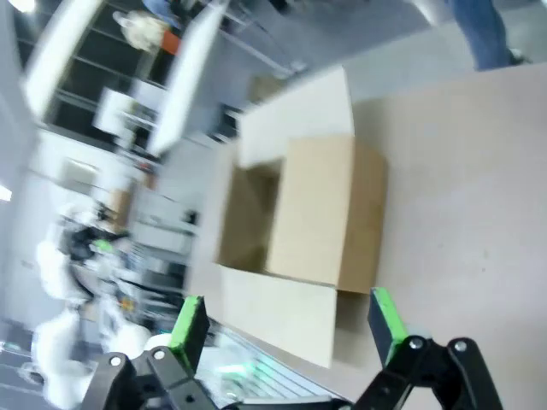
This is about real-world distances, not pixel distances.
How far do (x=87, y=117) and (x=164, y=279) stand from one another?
418.8 centimetres

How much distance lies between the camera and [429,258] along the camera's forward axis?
1.426 feet

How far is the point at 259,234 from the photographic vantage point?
0.776 metres

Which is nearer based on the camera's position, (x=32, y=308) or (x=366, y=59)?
(x=366, y=59)

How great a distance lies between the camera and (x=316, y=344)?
45.7 centimetres

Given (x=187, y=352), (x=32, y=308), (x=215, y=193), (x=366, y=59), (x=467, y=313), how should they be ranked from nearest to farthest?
(x=187, y=352) < (x=467, y=313) < (x=215, y=193) < (x=366, y=59) < (x=32, y=308)

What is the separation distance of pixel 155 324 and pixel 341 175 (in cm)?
213.2

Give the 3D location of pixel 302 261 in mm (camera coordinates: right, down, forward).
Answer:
(45, 78, 473)

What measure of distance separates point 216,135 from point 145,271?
1.226 metres

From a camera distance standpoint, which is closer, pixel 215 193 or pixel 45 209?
pixel 215 193

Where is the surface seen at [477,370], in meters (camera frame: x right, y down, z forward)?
(0.064, 0.050, 0.074)

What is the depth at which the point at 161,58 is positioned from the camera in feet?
14.919

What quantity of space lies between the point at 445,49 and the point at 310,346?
1.712 metres

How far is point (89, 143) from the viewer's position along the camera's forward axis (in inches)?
189.05

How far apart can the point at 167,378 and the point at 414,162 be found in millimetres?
516

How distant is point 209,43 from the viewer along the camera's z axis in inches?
67.82

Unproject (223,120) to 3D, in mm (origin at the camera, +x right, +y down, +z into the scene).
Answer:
(-411, -742, 2431)

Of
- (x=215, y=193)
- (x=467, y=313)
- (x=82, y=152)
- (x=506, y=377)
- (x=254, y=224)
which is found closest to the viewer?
(x=506, y=377)

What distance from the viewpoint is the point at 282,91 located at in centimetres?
245.6

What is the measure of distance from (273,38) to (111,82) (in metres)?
3.440

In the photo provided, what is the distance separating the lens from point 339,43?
6.946ft

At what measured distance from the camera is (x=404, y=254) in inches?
18.52

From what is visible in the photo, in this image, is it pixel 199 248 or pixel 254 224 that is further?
pixel 199 248
